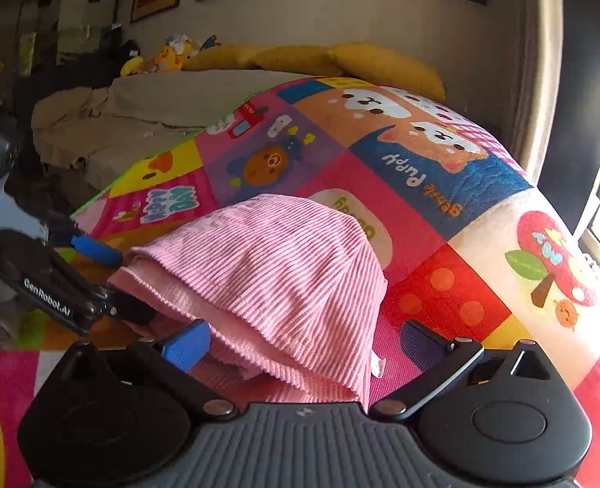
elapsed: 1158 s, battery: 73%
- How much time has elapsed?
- 1158 s
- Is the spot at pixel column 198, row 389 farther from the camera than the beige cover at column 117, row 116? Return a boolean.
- False
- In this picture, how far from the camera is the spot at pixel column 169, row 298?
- About 16.8 centimeters.
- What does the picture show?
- Black robot grippers are around a crumpled pink ribbed cloth on a colourful patterned mat, with a sofa and yellow cushions behind.
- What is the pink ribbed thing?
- A piece of cloth
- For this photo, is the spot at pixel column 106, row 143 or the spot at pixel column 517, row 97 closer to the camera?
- The spot at pixel column 517, row 97.
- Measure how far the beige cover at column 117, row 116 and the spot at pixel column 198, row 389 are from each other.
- About 181.0 centimeters.
